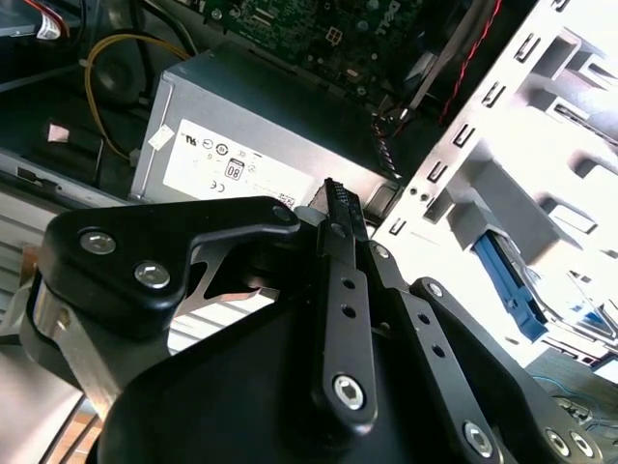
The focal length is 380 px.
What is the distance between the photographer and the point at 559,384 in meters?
1.76

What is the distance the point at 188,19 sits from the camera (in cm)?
30.5

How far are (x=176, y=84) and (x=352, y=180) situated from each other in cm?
10.5

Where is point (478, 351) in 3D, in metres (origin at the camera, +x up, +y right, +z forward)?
(-0.030, 0.042, 0.093)

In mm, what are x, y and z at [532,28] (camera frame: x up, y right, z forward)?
(85, 95, 160)

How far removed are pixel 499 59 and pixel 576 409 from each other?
229.9cm

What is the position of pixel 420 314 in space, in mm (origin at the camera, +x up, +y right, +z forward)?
(-21, 27, 92)

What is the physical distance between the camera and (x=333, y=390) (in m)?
0.06

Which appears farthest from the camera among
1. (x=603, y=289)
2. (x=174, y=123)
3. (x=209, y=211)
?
(x=603, y=289)

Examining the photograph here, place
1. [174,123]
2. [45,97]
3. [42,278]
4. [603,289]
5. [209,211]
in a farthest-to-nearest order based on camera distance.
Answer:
[603,289] > [45,97] > [174,123] > [209,211] > [42,278]

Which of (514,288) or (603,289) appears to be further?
(603,289)

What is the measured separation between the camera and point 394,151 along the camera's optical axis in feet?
0.86

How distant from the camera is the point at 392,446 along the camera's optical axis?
0.06 meters

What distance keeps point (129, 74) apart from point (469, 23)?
0.925ft

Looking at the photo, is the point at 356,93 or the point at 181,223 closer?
the point at 181,223

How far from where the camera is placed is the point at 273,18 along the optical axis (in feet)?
0.97

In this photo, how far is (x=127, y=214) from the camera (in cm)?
8.5

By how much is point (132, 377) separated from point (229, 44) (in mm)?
303

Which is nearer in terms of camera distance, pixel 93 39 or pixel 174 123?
pixel 174 123

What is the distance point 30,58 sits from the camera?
0.26 metres

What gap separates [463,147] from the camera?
0.19m

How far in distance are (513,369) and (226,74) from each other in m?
0.21

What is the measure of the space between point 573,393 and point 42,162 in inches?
89.24
